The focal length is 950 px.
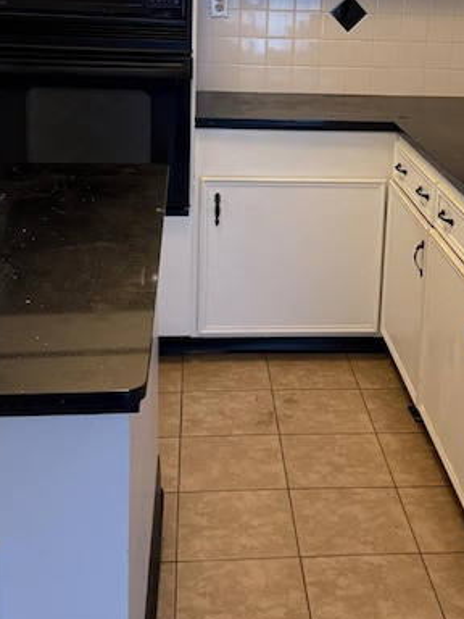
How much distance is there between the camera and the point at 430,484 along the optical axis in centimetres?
269

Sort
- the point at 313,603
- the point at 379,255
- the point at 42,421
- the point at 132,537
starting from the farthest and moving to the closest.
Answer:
the point at 379,255 → the point at 313,603 → the point at 132,537 → the point at 42,421

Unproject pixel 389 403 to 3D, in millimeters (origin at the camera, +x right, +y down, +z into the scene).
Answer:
(509, 299, 3123)

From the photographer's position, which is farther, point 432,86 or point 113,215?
point 432,86

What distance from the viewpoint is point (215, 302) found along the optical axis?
3.32 m

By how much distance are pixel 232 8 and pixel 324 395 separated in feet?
4.74

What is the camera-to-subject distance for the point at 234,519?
2524 millimetres

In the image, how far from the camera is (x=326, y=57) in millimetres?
3519

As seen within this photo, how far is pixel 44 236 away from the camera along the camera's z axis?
1.76 meters

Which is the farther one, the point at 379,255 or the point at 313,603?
the point at 379,255

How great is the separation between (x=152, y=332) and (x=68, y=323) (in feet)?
0.39

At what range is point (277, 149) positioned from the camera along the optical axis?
3119 millimetres

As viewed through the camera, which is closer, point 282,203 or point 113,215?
point 113,215

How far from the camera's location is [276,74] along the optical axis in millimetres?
3527

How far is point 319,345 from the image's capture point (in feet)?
11.3

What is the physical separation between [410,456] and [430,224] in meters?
0.68

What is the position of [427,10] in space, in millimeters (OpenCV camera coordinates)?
(747, -1137, 3483)

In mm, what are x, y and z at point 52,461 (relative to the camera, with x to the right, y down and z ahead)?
(-225, 187, 1263)

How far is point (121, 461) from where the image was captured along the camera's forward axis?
1273 mm

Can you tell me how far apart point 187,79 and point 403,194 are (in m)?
0.77

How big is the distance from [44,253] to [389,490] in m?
1.37

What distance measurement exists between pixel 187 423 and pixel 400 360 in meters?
0.71

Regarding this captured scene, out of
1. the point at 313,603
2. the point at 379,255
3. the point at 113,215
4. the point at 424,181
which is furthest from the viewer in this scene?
the point at 379,255
